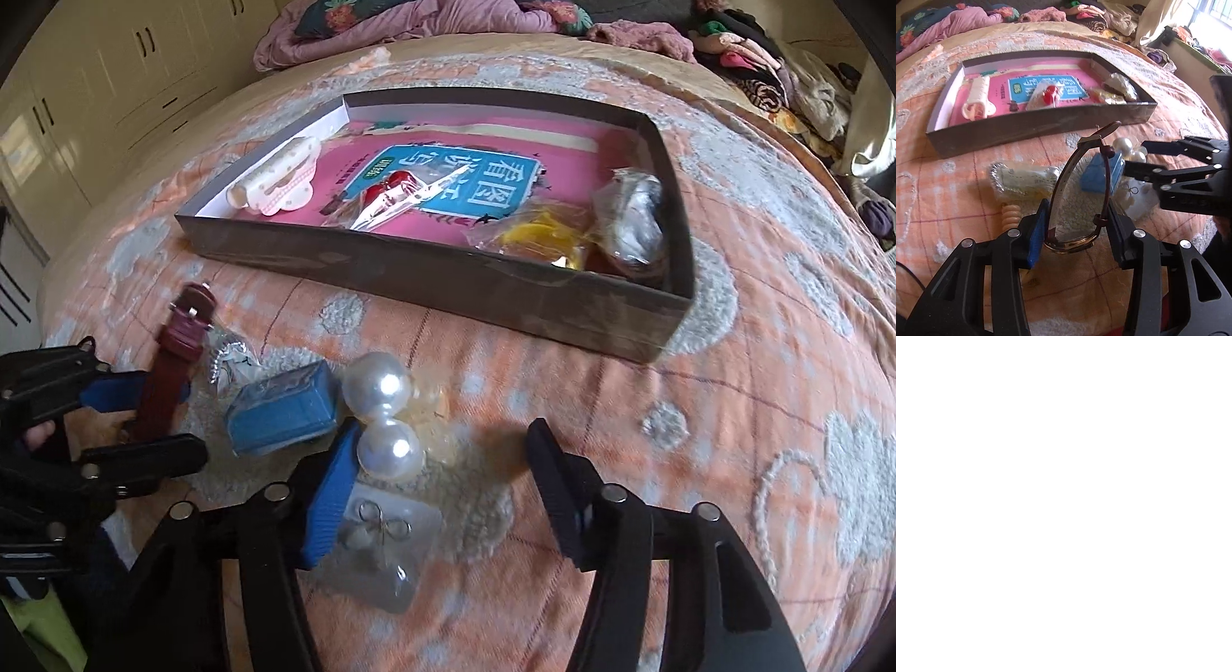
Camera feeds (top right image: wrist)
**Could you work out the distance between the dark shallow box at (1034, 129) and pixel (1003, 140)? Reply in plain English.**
The vector from the dark shallow box at (1034, 129) to pixel (1003, 140) has a length of 1.4 in.

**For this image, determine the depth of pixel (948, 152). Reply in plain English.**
From the look of it, pixel (948, 152) is 5.5 in from the camera.

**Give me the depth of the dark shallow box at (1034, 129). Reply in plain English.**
The dark shallow box at (1034, 129) appears at a camera distance of 6.5 in.

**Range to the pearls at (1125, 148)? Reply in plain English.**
Relative to the camera, the pearls at (1125, 148) sit at a depth of 6.3 in.

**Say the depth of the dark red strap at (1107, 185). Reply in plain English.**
Measured from the camera, the dark red strap at (1107, 185) is 4.0 in away.

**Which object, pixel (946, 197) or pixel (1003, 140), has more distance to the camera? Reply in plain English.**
Comparing pixel (1003, 140) and pixel (946, 197), the more distant object is pixel (1003, 140).

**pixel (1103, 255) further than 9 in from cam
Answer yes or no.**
no

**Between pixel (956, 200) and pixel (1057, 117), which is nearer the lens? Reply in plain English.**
In the depth comparison of pixel (1057, 117) and pixel (956, 200), the closer one is pixel (956, 200).

